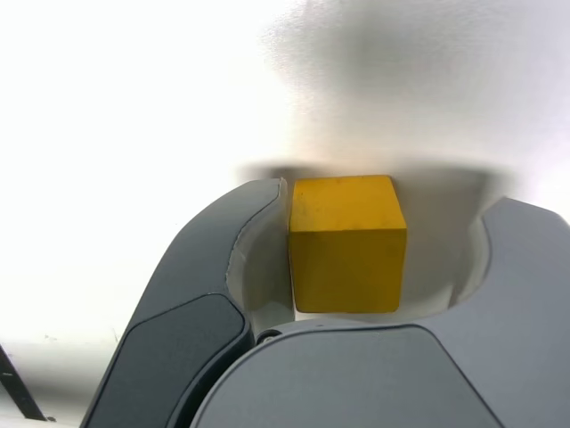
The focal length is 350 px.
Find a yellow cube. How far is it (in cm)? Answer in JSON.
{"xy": [347, 225], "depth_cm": 11.5}
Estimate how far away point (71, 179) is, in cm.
16.5
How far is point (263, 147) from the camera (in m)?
0.146
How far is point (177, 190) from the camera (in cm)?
16.1
